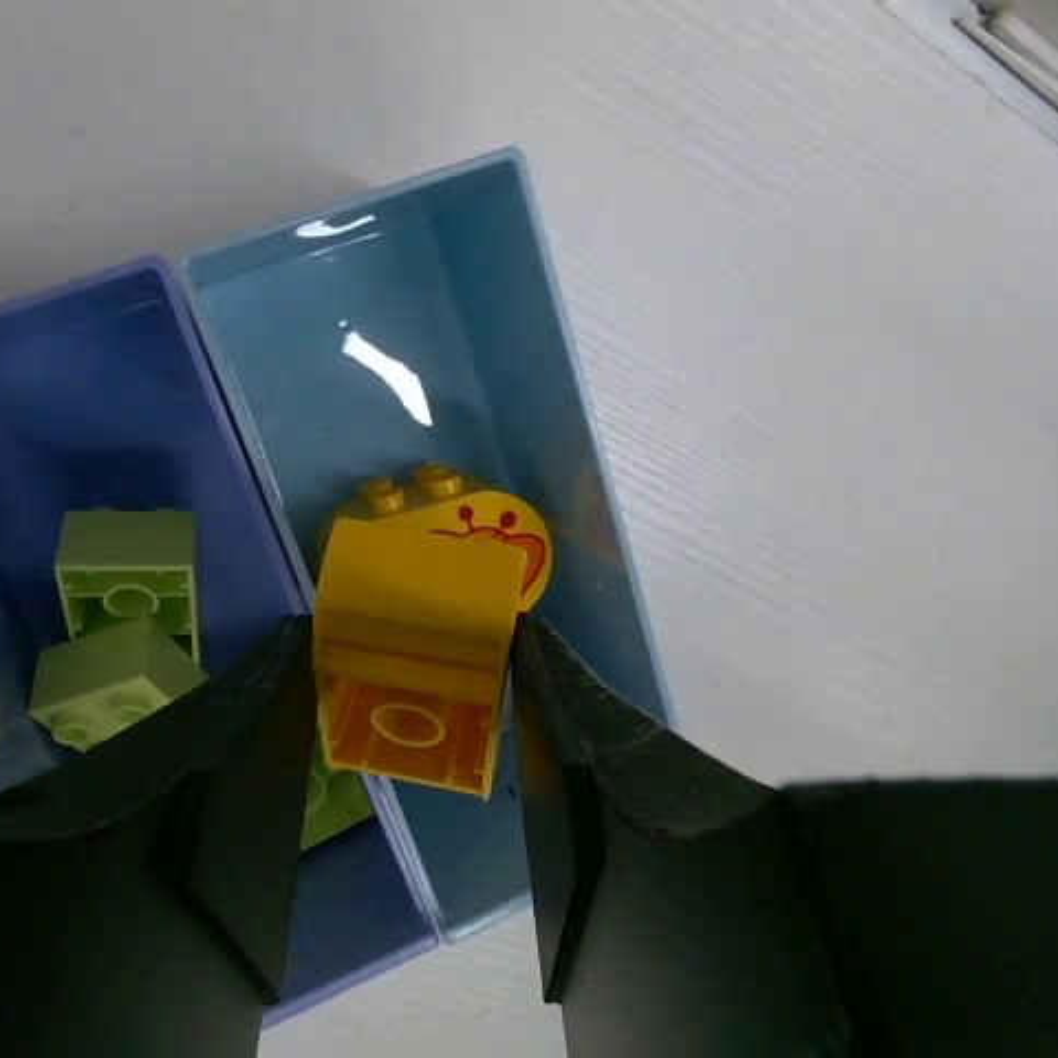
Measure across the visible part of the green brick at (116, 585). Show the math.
Actual size: about 3.2 cm
Edges: (58, 585), (195, 585)
Apparent size = 195 - 58 = 137 px
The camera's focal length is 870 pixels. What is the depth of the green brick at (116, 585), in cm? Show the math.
Distance = focal length * actual size / apparent size = 870 * 3.2 / 137 = 20.3 cm
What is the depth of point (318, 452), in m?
0.25
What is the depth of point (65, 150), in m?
0.22
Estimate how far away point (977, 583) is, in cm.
32.4
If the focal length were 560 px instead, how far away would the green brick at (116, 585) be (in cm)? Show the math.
Distance = focal length * actual size / apparent size = 560 * 3.2 / 137 = 13.1 cm
